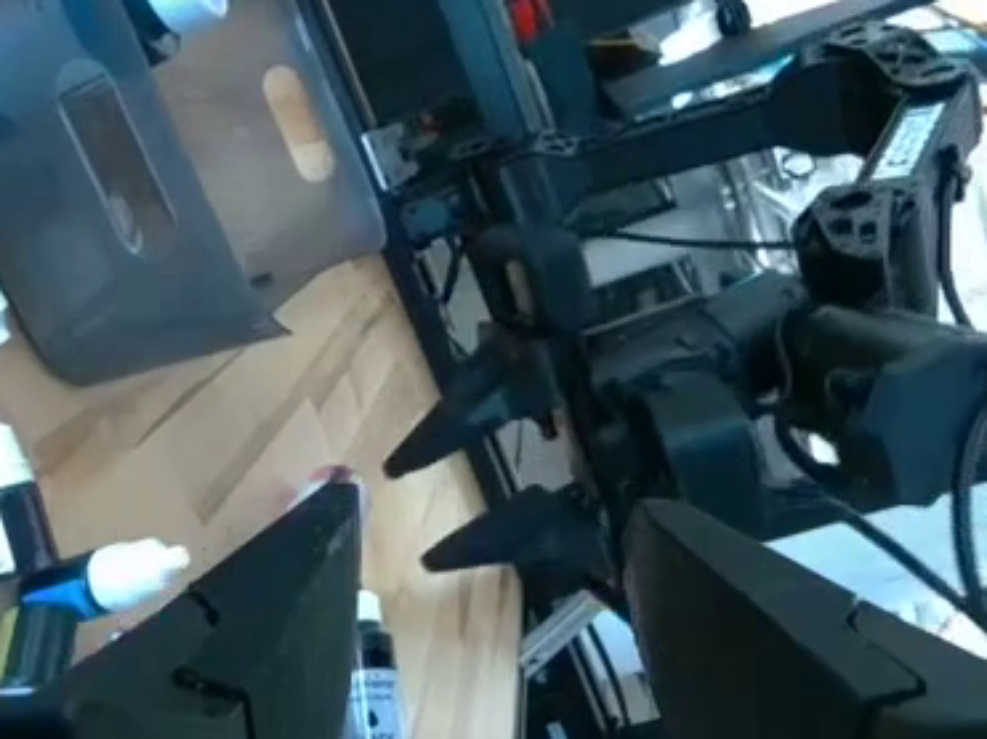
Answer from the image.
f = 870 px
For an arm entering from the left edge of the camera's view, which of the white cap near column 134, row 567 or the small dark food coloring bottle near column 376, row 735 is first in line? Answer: The white cap.
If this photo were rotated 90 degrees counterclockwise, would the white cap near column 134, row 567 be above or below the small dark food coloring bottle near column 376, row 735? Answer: Below.
